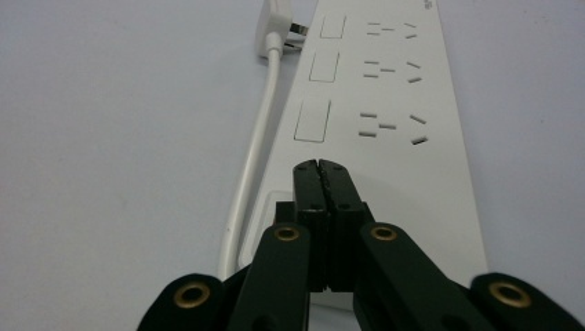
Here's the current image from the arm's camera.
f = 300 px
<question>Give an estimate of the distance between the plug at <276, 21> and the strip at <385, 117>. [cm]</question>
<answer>10.3 centimeters</answer>
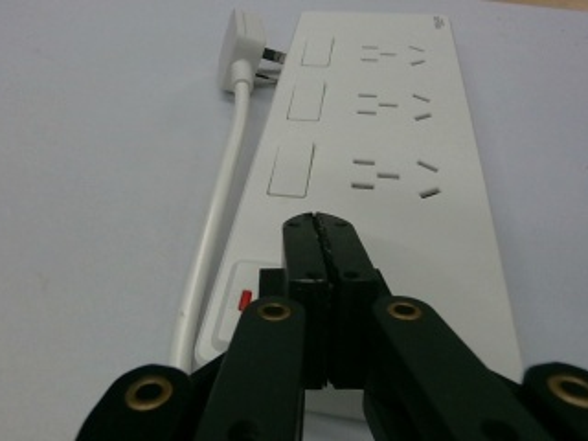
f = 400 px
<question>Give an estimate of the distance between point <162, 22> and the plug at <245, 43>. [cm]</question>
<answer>12.5 centimeters</answer>
